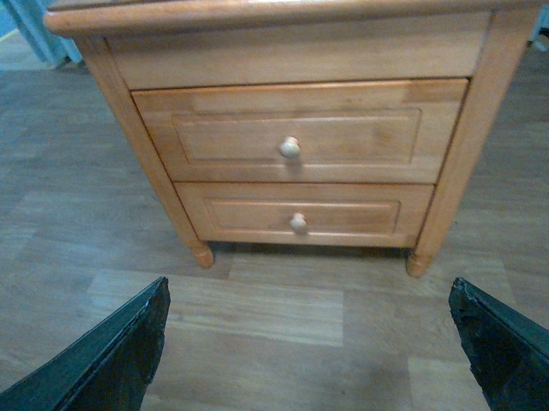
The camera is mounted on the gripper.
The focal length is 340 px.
Comparing pixel (397, 182) with pixel (502, 226), the nearer to the camera is pixel (397, 182).
Measured from the camera, pixel (417, 73) is 34.4cm away.
The scene depth at pixel (54, 153) is 105.8cm.
The estimated depth of pixel (506, 241) from the camera is 67.2cm.
Ranking pixel (181, 384) and pixel (346, 102) by depth, the farther comes out as pixel (181, 384).
Straight-line distance, pixel (346, 102) to pixel (54, 153): 102.7cm.
